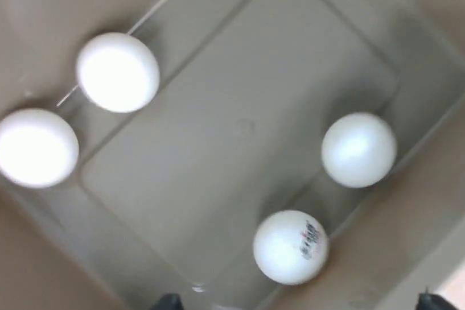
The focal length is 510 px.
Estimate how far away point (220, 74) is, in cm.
29.2
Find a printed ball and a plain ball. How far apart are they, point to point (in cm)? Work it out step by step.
Printed ball: at (291, 247), depth ≈ 26.3 cm
Plain ball: at (358, 150), depth ≈ 26.5 cm
Difference in the image plane ≈ 6.1 cm
Depth difference = 26.5 - 26.3 = 0.2 cm
Straight-line distance = √(difference in the image plane² + depth difference²) = √(6.1² + 0.2²) = 6.1 cm
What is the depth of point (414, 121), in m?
0.302
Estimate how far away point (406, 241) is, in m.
0.237
